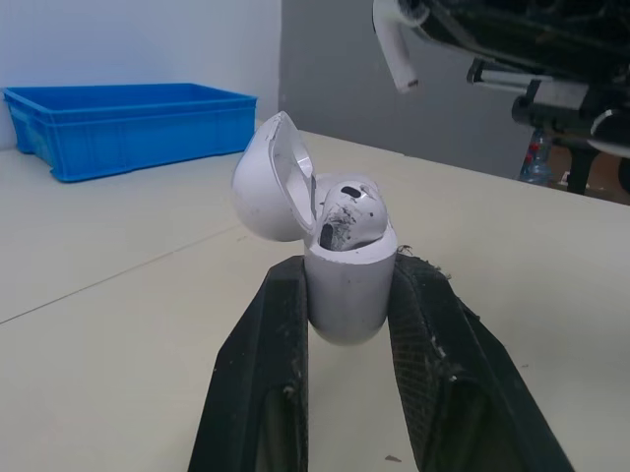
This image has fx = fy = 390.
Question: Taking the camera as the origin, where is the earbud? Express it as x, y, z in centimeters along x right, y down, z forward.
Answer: (0.7, -0.3, 7.6)

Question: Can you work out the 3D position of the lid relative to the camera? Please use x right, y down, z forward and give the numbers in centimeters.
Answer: (-0.8, -1.1, 7.4)

